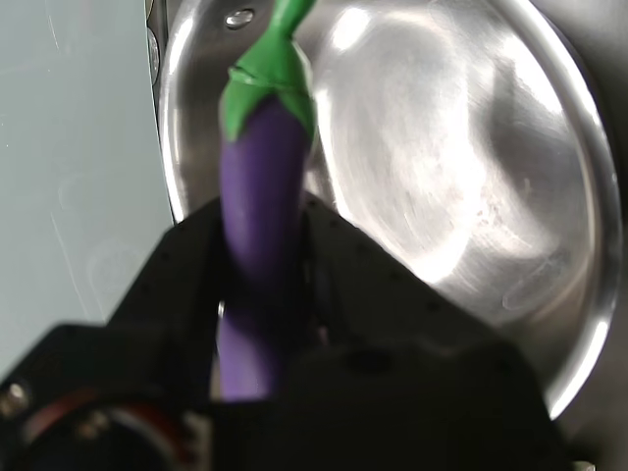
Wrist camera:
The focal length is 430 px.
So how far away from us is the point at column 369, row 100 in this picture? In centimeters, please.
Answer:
22.3 centimeters
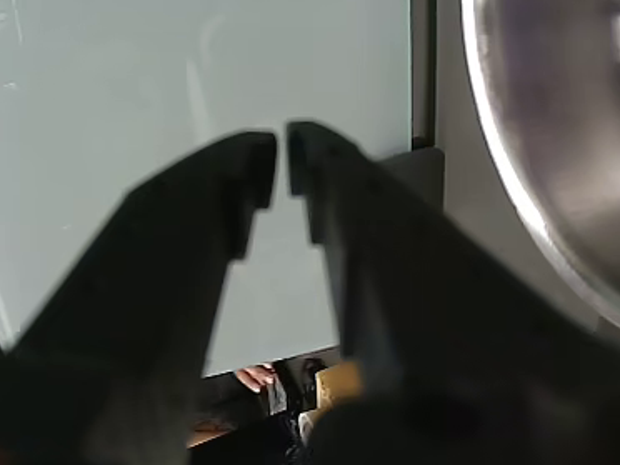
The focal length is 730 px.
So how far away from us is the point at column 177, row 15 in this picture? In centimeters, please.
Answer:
48.6 centimeters
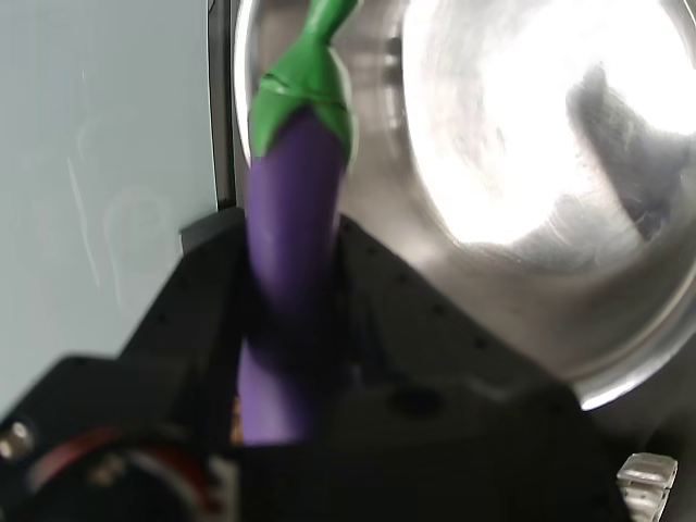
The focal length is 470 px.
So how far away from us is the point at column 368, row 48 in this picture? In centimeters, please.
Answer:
23.1 centimeters
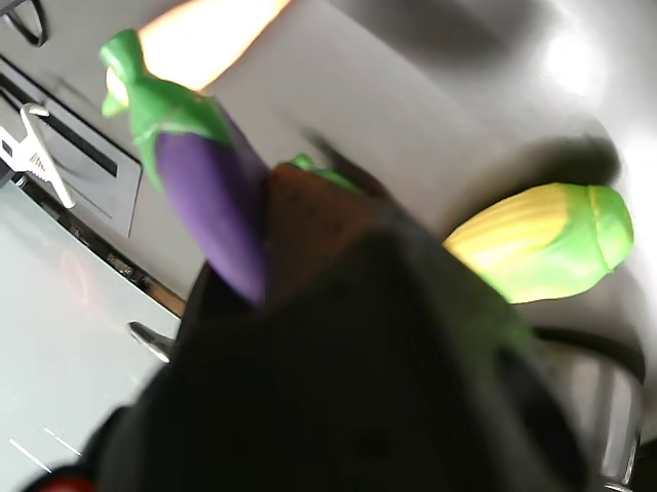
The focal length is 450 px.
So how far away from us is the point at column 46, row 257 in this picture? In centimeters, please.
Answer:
44.9 centimeters
